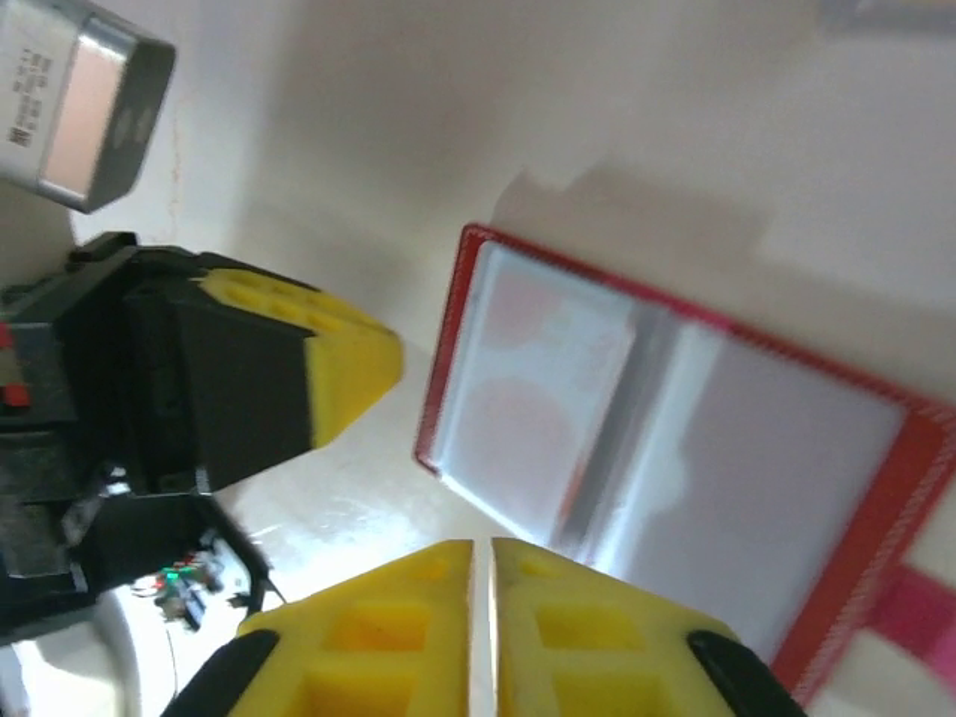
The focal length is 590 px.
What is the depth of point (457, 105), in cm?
21.5
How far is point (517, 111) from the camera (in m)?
0.198
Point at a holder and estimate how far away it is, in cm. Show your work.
Location: (672, 433)
Edge pixels: (446, 302), (895, 565)
Span in the image = sqrt((895 - 446)**2 + (565 - 302)**2) = 520 px
Actual span ~ 15.6 cm
Distance from the camera = focal length * actual span / span in the image = 590 * 15.6 / 520 = 17.7 cm
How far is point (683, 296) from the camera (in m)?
0.170
